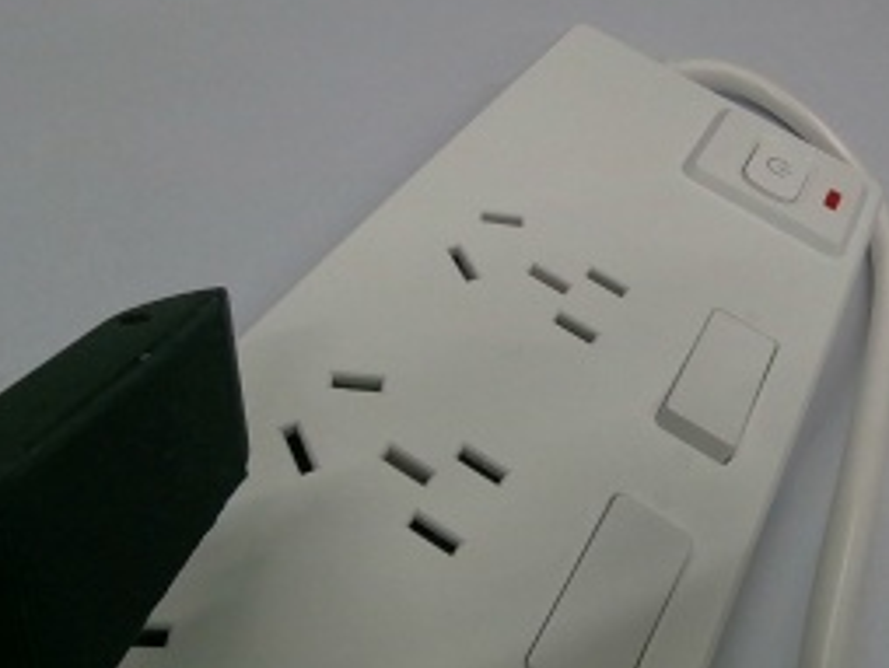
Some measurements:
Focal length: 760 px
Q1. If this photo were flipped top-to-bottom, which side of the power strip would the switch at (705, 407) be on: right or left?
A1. right

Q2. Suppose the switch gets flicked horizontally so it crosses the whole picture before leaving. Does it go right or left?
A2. left

